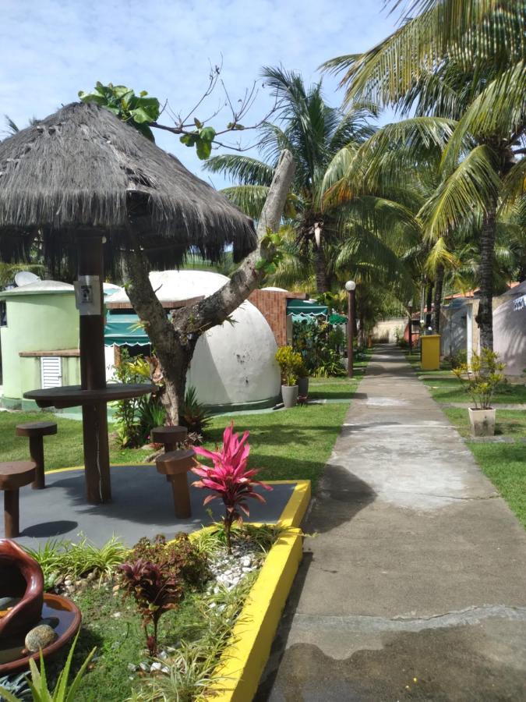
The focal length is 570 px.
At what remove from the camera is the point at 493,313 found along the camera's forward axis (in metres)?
19.8

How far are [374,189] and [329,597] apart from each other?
16194mm

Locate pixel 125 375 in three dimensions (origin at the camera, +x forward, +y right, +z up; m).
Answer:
(9.80, -2.34, -0.42)

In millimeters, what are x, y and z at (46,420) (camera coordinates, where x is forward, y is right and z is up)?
(12430, -4684, -1491)

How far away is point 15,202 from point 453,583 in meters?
4.43

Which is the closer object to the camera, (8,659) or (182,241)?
(8,659)

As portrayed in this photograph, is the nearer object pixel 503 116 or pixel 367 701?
pixel 367 701

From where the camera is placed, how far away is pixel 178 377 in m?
8.80

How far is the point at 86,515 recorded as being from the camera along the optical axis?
5207 millimetres

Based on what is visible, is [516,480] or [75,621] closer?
[75,621]

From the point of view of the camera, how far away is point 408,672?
3082mm

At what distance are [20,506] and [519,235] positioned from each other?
2246 cm

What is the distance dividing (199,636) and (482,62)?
9494 millimetres

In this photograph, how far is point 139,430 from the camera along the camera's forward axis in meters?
9.52

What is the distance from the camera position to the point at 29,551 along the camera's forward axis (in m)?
4.07

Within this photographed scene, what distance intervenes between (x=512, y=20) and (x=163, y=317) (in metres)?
6.33

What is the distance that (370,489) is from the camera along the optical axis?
6.57m

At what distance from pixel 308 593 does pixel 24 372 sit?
1127 centimetres

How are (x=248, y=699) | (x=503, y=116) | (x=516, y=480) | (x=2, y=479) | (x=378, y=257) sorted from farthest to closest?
(x=378, y=257) > (x=503, y=116) > (x=516, y=480) > (x=2, y=479) > (x=248, y=699)

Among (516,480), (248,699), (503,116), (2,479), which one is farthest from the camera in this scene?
(503,116)

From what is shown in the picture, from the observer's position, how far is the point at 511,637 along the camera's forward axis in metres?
3.38

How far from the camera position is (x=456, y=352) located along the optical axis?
25.1m

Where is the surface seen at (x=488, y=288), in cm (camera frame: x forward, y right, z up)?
(1473, 577, 161)
